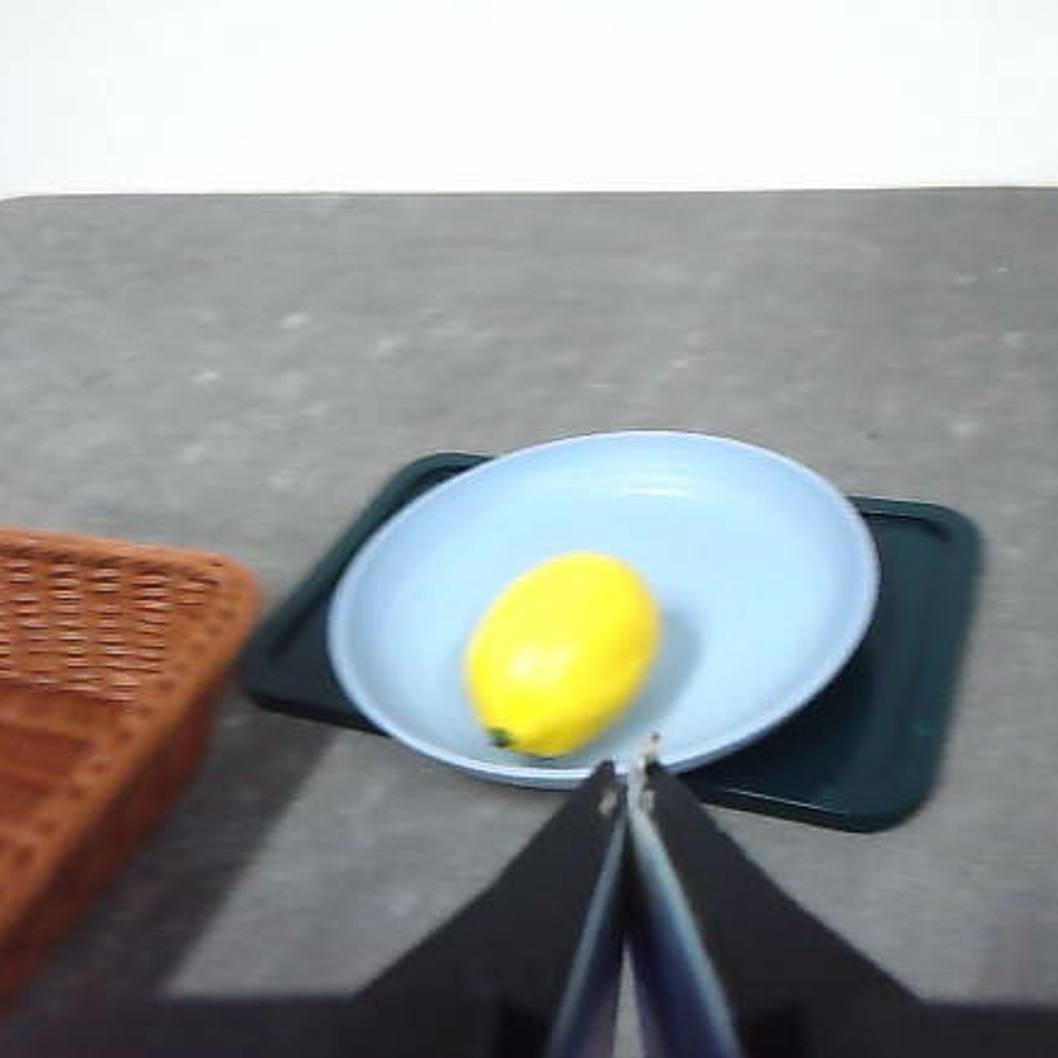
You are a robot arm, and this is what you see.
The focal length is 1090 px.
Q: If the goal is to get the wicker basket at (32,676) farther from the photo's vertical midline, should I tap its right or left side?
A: right
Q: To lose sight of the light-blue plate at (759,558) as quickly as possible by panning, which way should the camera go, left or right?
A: left
